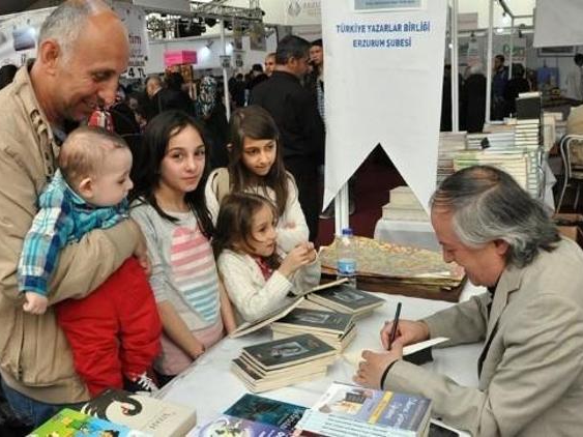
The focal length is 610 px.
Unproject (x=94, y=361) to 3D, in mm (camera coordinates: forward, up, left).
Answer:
(1472, -354, 485)

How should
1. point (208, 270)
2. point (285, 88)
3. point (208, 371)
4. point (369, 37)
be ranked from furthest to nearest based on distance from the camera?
point (285, 88), point (369, 37), point (208, 270), point (208, 371)

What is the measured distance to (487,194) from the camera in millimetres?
1390

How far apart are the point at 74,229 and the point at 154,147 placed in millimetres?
565

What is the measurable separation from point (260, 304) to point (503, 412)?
818 millimetres

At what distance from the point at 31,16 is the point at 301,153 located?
353 centimetres

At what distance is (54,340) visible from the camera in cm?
144

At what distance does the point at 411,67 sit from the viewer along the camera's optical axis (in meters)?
2.31

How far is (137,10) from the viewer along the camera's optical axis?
6.33m

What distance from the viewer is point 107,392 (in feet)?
4.11

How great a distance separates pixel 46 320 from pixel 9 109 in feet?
1.64

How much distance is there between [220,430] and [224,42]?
7370 mm

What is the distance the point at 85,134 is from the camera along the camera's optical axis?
55.5 inches

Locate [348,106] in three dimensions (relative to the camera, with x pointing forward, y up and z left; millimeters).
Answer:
(2483, 455, -229)

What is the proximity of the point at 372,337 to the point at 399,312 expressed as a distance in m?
0.12

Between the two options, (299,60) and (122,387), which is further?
(299,60)

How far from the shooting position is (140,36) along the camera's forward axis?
642 cm

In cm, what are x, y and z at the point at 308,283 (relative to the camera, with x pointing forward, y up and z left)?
(223, -24, -6)

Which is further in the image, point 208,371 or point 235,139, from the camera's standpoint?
point 235,139

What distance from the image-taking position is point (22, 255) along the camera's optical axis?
123 centimetres

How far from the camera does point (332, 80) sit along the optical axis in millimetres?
2473

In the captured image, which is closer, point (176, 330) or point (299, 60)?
point (176, 330)

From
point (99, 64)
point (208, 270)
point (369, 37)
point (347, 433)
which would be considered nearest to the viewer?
point (347, 433)
